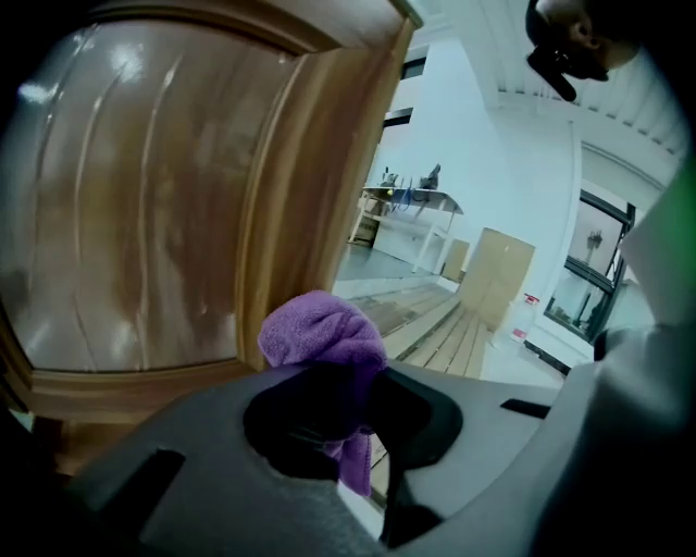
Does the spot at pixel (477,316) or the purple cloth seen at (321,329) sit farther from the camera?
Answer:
the spot at pixel (477,316)
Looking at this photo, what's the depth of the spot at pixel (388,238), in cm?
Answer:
around 223.8cm
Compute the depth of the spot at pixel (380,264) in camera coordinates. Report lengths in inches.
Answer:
around 53.5in
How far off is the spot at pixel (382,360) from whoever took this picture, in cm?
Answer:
around 8.3cm
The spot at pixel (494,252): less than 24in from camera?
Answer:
nope
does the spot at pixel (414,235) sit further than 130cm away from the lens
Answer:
yep
